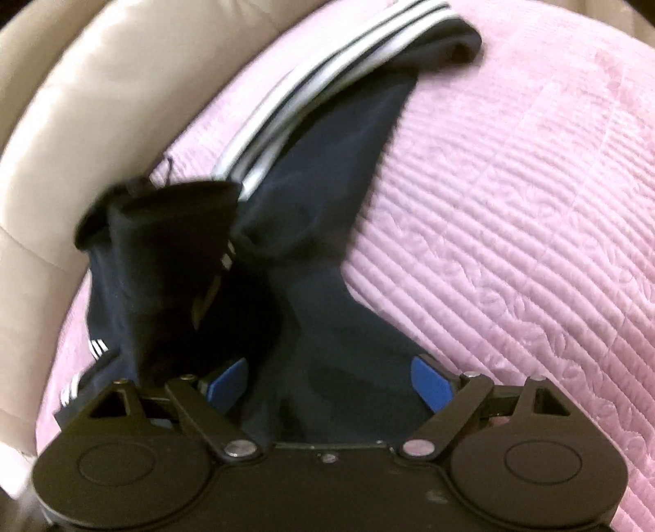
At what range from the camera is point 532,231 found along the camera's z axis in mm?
134

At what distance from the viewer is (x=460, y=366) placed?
5.44 inches

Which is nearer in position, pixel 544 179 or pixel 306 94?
pixel 544 179

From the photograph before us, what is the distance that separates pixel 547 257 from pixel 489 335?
0.052m

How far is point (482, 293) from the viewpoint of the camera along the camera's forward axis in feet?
0.462

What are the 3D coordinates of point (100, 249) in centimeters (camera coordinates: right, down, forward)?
(-38.8, -5.7, 39.5)

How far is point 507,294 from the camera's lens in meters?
0.133

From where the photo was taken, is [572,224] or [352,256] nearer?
[572,224]

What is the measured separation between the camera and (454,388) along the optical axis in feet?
0.287

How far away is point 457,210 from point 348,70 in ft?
0.603

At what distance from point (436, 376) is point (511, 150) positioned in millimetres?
149

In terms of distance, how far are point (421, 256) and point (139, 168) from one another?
54.9cm

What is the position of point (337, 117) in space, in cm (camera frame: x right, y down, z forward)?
(0.5, -15.5, 25.4)

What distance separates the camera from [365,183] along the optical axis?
0.213 metres

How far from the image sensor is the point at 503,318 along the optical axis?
0.430 feet

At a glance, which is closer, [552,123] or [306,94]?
[552,123]

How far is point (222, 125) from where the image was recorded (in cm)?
37.5

